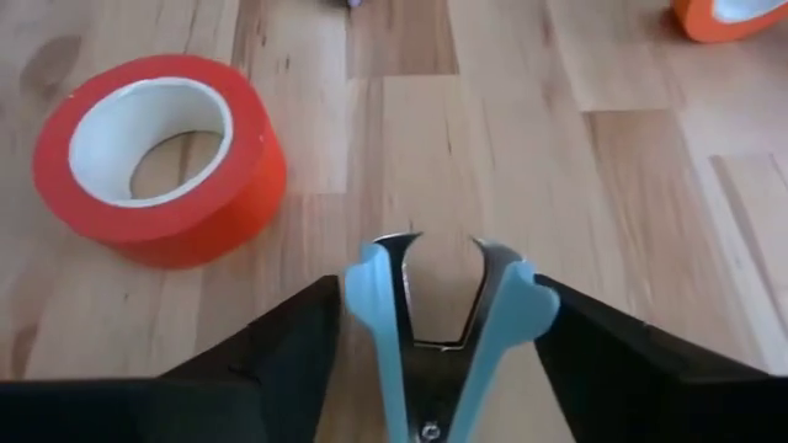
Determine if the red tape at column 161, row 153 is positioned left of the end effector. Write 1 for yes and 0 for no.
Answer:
1
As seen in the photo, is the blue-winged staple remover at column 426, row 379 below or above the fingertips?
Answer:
below
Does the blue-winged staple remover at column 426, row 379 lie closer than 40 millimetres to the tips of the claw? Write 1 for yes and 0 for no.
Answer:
1
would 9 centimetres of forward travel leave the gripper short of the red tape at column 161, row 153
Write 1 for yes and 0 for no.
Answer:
0
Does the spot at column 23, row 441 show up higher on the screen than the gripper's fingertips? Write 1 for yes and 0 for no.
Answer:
0
